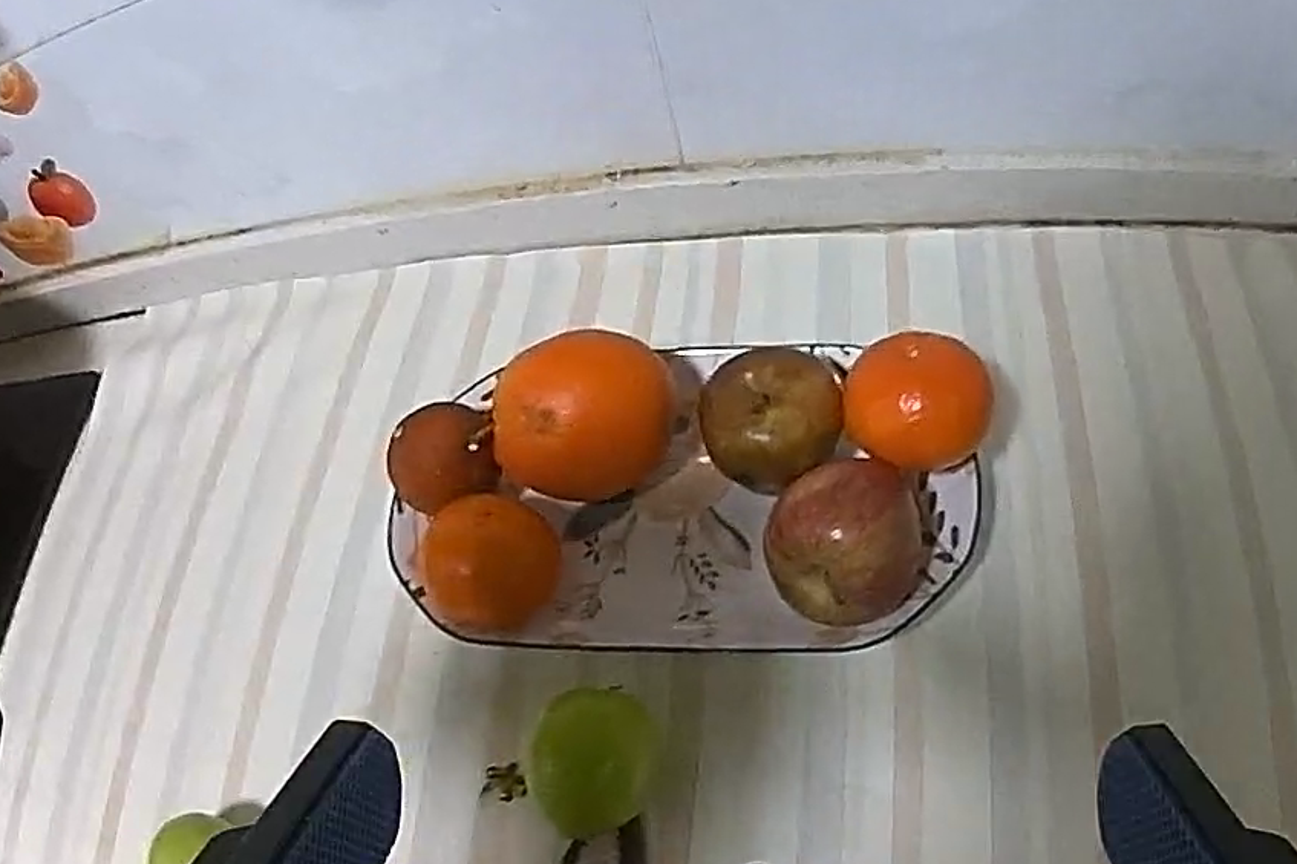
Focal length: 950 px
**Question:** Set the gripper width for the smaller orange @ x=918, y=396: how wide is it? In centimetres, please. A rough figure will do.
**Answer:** around 6 centimetres

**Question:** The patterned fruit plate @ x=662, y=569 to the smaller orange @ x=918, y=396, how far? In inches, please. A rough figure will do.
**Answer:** around 5 inches

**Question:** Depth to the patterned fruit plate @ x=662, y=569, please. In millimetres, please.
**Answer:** around 420 millimetres

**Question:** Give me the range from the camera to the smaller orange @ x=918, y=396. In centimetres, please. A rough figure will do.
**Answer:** around 37 centimetres

